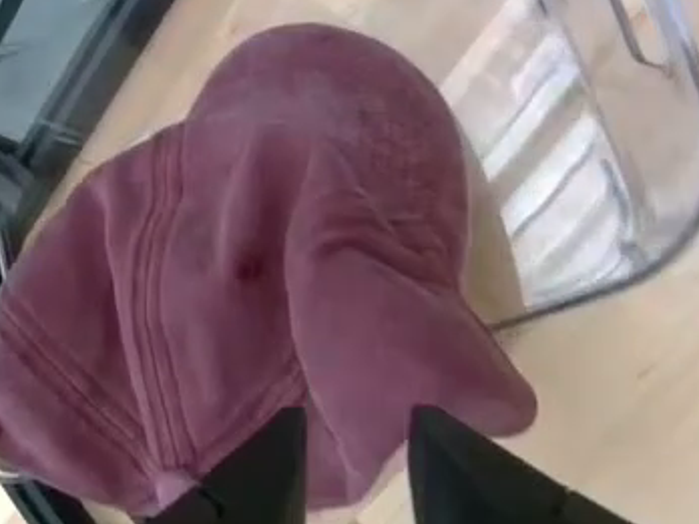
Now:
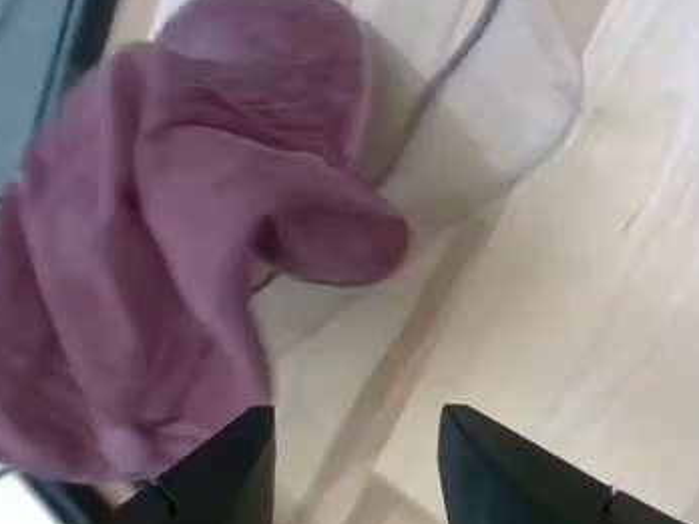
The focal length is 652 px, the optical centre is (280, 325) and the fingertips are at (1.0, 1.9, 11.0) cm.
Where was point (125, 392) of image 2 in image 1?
[188, 442]
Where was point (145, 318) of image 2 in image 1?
[228, 381]
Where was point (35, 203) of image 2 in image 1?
[125, 236]
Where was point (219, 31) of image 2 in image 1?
[328, 97]
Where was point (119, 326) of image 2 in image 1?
[201, 383]
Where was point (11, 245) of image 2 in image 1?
[79, 256]
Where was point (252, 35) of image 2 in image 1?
[364, 109]
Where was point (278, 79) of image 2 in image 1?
[396, 176]
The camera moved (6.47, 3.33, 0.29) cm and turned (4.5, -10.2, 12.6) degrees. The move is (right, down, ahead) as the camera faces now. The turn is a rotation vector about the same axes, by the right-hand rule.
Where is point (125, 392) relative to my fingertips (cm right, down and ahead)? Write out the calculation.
In image 1: (188, 442)
Lens distortion: small
Without the rotation = (188, 442) rotated by (-4.5, 10.2, -12.6) degrees = (337, 499)
Parallax in x = 337 - 125 = 212 px
Pixels from centre = 337 - 280 = 57 px
Depth = (focal length × move right - pixels from centre × move ahead) / parallax = (652 × 6.47 - 57 × 0.29) / 212 = (4218.44 - 16.53) / 212 = 4201.91 / 212 = 19.8 cm
Right of the camera = (x - centre x) × depth / focal length = (125 - 280) × 19.8 / 652 = -4.7 cm
Down from the camera = (y - centre y) × depth / focal length = (392 - 325) × 19.8 / 652 = 2.0 cm
Offset = (right, down, depth) - fingertips = (-4.7, 2.0, 19.8) - (1.0, 1.9, 11.0) = (-5.7, 0.1, 8.8) cm
If I closed now, would that point be between the fingertips? no
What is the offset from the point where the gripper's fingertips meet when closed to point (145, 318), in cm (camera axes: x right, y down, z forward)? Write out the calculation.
In image 1: (228, 381)
Lens distortion: small
Without the rotation = (228, 381) rotated by (-4.5, 10.2, -12.6) degrees = (363, 430)
Parallax in x = 363 - 145 = 218 px
Pixels from centre = 363 - 280 = 83 px
Depth = (focal length × move right - pixels from centre × move ahead) / parallax = (652 × 6.47 - 83 × 0.29) / 218 = (4218.44 - 24.07) / 218 = 4194.37 / 218 = 19.2 cm
Right of the camera = (x - centre x) × depth / focal length = (145 - 280) × 19.2 / 652 = -4.0 cm
Down from the camera = (y - centre y) × depth / focal length = (318 - 325) × 19.2 / 652 = -0.2 cm
Offset = (right, down, depth) - fingertips = (-4.0, -0.2, 19.2) - (1.0, 1.9, 11.0) = (-5.0, -2.1, 8.2) cm
If I closed now, would that point be between the fingertips? no
